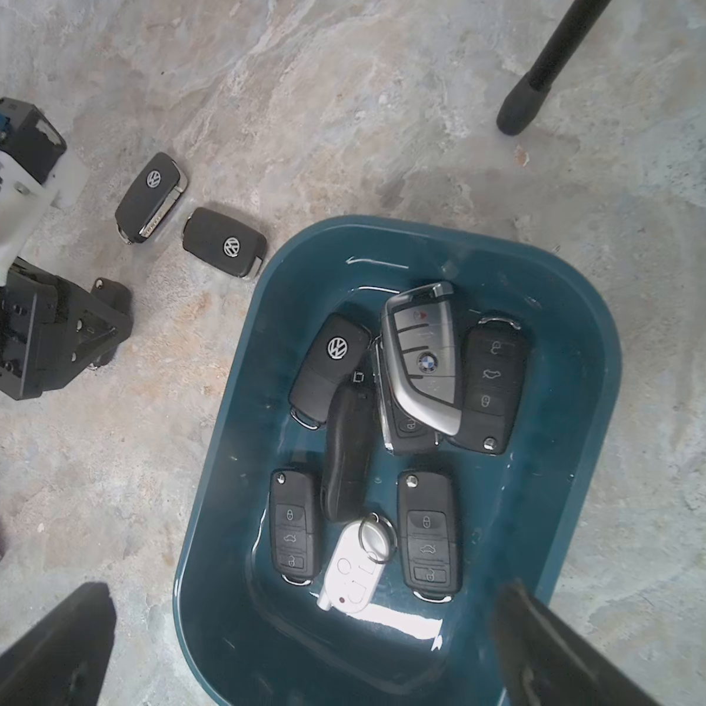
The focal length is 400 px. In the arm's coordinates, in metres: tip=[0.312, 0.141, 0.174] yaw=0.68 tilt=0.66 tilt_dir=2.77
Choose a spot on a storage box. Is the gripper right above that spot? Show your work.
Storage box: at (607, 367)
Going straight down, the gripper lands at: (391, 492)
Gap right in the image ~ 0.092 m
Gap up in the image ~ 0.061 m
Image right, in the arm's axes = (cos(yaw), sin(yaw)) = (cos(0.68), sin(0.68)) = (0.778, 0.629)
Image up, in the arm's axes = (-sin(yaw), cos(yaw)) = (-0.629, 0.778)
Move = gap right * image right + gap up * image up = 0.092 * (0.778, 0.629) + 0.061 * (-0.629, 0.778) = (0.033, 0.105) m
Target = tip + move = (0.312, 0.141) + (0.033, 0.105) = (0.345, 0.246) m
Length of the move = sqrt(0.033**2 + 0.105**2) = 0.110 m
Lined up (within 0.02 m)? 0.110 >= 0.02, so no
